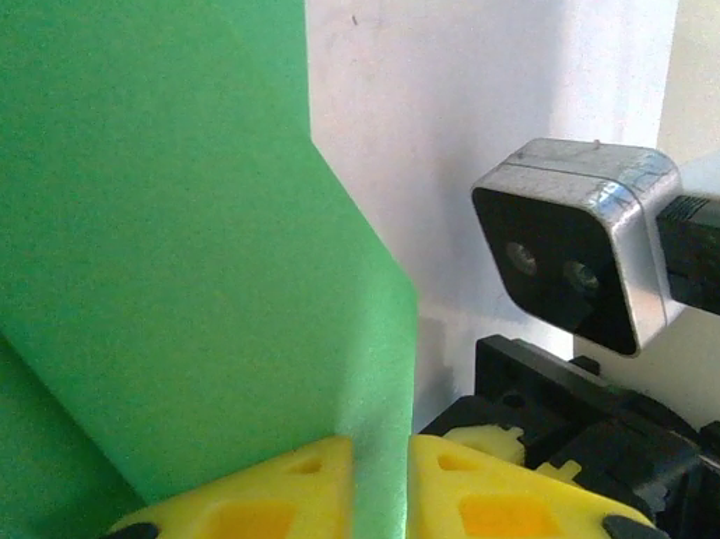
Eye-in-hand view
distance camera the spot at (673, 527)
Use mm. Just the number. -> 128
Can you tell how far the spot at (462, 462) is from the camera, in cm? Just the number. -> 8.0
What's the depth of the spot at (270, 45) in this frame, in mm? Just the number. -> 81
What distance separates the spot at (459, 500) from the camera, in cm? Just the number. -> 6.9
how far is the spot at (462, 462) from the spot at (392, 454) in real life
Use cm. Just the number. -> 2.7
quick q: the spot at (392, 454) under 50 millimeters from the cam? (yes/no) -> No.
